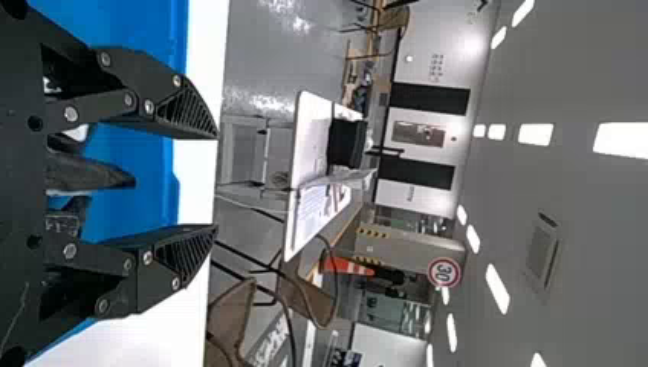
> Does the round sign @ <443, 269> measure less than 0.2 m from side to side?
nope
